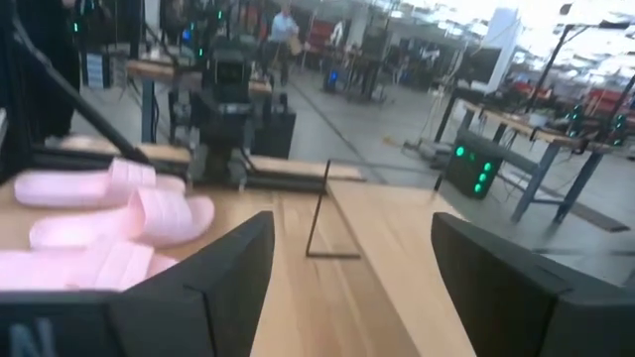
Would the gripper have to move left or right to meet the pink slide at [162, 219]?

left

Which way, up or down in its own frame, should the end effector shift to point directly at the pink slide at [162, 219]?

down

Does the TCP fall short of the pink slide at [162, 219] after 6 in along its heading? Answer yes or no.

yes

